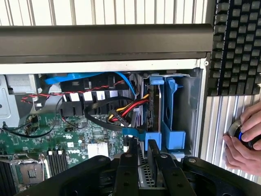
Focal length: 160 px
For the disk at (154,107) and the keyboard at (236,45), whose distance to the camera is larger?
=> The keyboard.
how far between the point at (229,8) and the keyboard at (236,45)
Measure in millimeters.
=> 72 millimeters.
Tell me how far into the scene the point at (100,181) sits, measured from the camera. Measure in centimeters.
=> 9.6 centimeters.
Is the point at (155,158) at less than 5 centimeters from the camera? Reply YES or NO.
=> NO.
